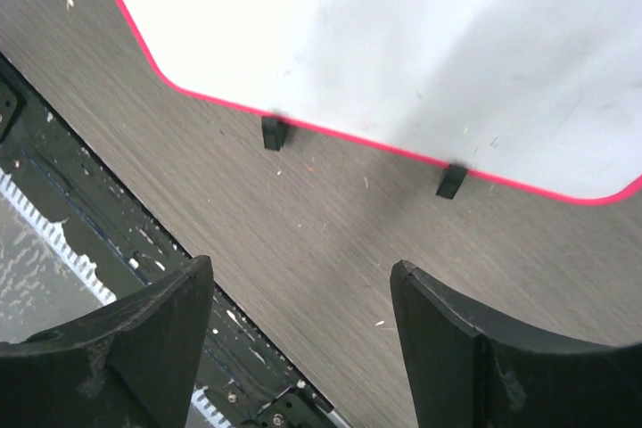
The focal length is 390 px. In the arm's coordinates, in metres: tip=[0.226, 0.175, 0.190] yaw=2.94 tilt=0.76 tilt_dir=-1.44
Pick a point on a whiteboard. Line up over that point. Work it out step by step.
Whiteboard: at (530, 89)
Where the gripper would land: (369, 205)
Error right in the picture ≈ 0.094 m
Error up in the picture ≈ 0.075 m
Picture right, in the arm's axes = (cos(yaw), sin(yaw)) = (cos(2.94), sin(2.94)) = (-0.980, 0.200)
Picture up, in the arm's axes = (-sin(yaw), cos(yaw)) = (-0.200, -0.980)
Move = error right * picture right + error up * picture up = 0.094 * (-0.980, 0.200) + 0.075 * (-0.200, -0.980) = (-0.107, -0.055) m
Target = tip + move = (0.226, 0.175) + (-0.107, -0.055) = (0.119, 0.120) m
Length of the move = sqrt((-0.107)^2 + (-0.055)^2) = 0.120 m
Lined up before moving (within 0.02 m)? 0.120 >= 0.02, so no
